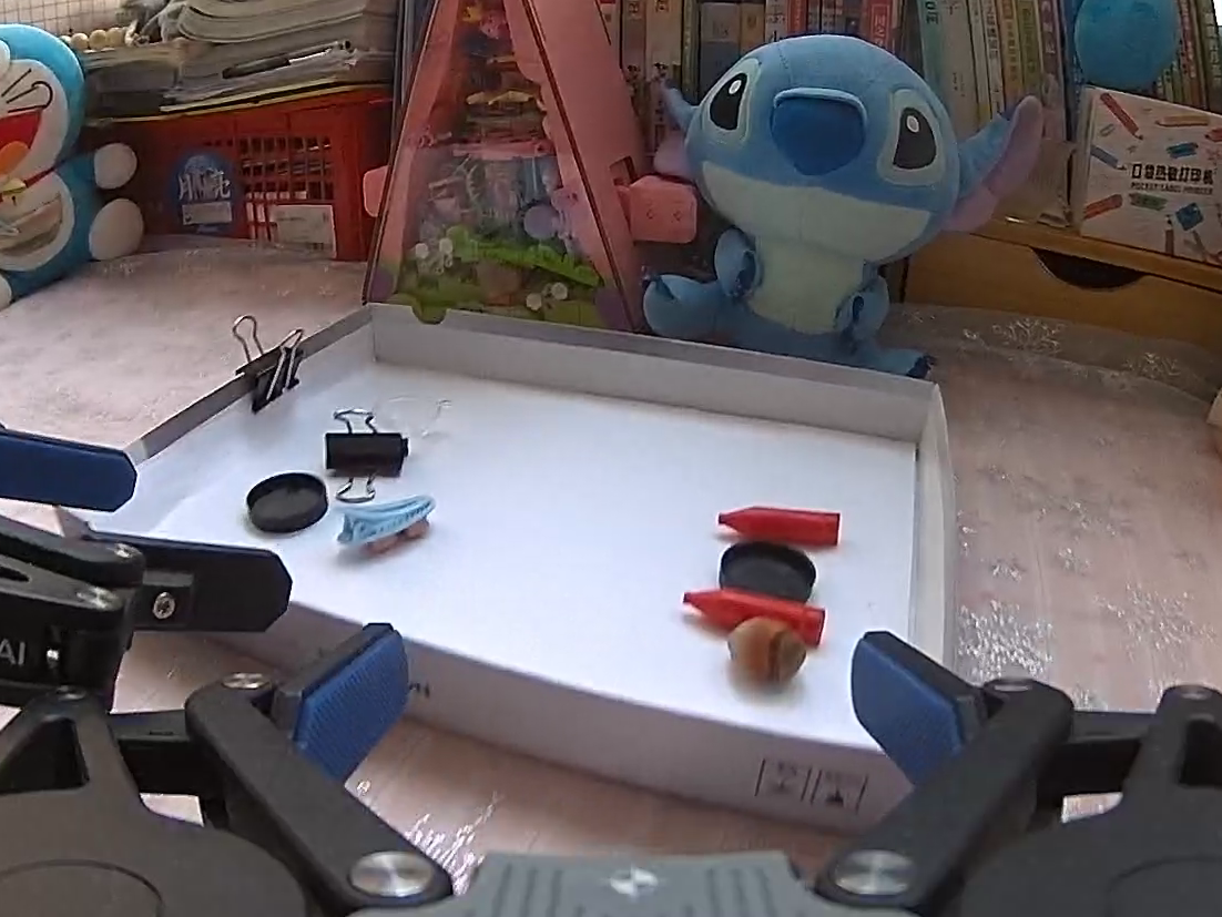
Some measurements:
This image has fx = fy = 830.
If the round blue-and-white plush and the brown acorn were towed in a line straight toward the camera, would the round blue-and-white plush be in front?
no
To slide the round blue-and-white plush toward the centre of the photo, which side of it should I push, right or left?
left
If pixel rows were numbered from the bottom of the photo upward, which of the brown acorn or the round blue-and-white plush would sit on a higher-numbered row?
the round blue-and-white plush
Should a rope on the round blue-and-white plush be pulled rightwards to centre it in the frame?
yes
A rangefinder aimed at the brown acorn accidentally measured the round blue-and-white plush instead. Is the resulting reading for the brown acorn too low or too high?
too high
